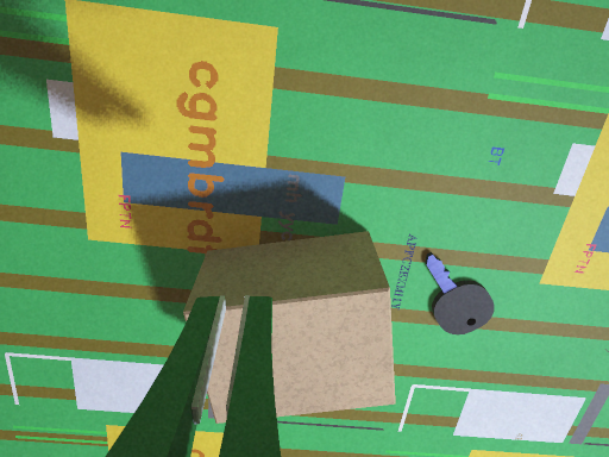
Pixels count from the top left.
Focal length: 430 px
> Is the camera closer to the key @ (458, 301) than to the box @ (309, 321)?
nope
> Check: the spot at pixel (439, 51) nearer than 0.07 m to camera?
nope
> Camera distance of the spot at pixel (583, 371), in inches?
Somewhere near 8.1 in.
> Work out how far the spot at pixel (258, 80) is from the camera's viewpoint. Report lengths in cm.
About 14.7 cm.
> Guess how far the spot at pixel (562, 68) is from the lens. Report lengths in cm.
I'd say 14.7 cm.
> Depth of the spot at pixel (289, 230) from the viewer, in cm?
Around 17.0 cm.
